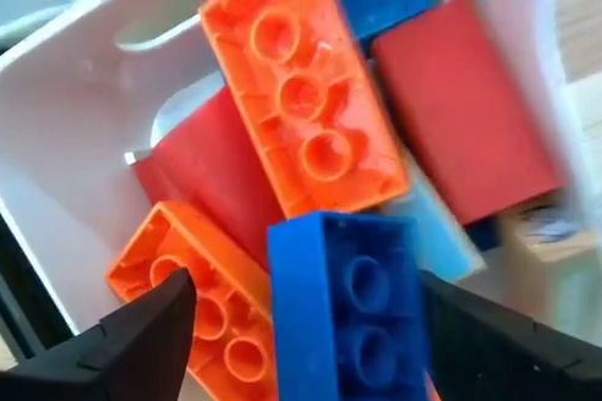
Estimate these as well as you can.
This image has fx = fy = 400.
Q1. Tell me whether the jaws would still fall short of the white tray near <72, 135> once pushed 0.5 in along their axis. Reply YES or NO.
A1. YES

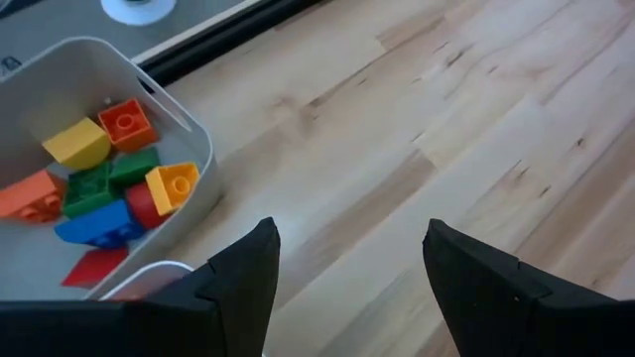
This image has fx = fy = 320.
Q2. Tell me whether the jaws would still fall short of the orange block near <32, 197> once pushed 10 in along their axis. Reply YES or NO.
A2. NO

